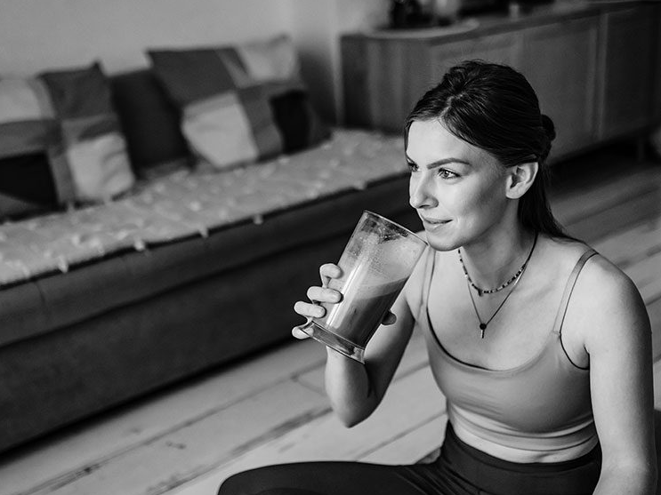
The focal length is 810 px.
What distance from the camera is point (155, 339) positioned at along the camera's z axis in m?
2.24

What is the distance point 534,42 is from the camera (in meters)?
3.72

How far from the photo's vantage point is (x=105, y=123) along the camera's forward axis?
2.71 metres

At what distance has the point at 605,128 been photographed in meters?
4.27

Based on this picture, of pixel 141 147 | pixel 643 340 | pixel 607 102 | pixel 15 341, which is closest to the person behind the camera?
pixel 643 340

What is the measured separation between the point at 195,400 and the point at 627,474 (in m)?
1.46

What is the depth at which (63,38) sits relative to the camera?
2.98 metres

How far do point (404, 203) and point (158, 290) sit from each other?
3.23ft

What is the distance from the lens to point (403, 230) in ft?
3.62

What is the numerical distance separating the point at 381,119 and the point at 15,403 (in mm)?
2019

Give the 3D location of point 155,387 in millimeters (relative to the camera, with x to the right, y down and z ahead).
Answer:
(-505, 405, 2304)

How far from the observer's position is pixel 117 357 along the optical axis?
2173mm

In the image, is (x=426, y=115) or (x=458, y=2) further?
(x=458, y=2)

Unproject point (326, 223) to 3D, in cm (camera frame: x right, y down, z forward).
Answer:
(-1, -8, 256)

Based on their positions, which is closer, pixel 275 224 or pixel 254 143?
pixel 275 224

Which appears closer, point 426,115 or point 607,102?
point 426,115

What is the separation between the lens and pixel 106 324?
2.14 metres

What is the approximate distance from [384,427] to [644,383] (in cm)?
108

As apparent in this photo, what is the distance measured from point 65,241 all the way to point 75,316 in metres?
0.23

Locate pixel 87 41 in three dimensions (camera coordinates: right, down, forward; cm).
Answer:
(-93, -79, 305)

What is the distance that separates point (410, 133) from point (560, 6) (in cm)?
326

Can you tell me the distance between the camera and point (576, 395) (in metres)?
1.22

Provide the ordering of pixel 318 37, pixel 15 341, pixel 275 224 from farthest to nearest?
pixel 318 37 > pixel 275 224 > pixel 15 341
